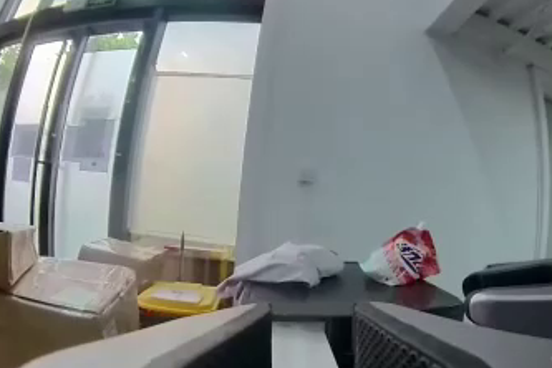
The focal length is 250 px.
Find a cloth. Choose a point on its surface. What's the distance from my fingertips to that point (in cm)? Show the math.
Where the fingertips would meet: pixel (324, 294), depth ≈ 11.0 cm
Cloth: pixel (294, 262), depth ≈ 69.0 cm
Ahead = object depth - fingertip depth = 69.0 - 11.0 = 58.0 cm
Right of the fingertips ≈ -4.7 cm
Down from the fingertips ≈ 18.2 cm
Straight-line distance = √(ahead² + right² + down²) = √(58.0² + (-4.7)² + 18.2²) = 61.0 cm
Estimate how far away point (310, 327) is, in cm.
50.6
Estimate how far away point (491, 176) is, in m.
1.571
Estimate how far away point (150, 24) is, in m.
1.654
